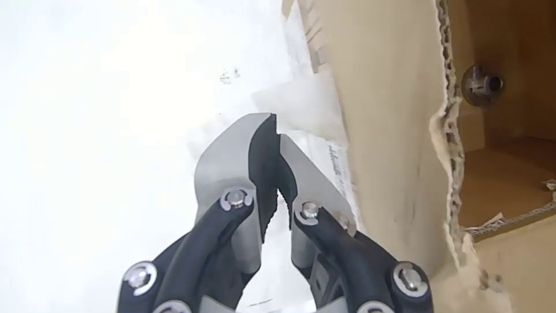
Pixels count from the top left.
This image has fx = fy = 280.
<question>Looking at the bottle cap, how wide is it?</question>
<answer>Roughly 4.8 cm.</answer>
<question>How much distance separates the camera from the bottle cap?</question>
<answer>Depth: 33.3 cm.</answer>
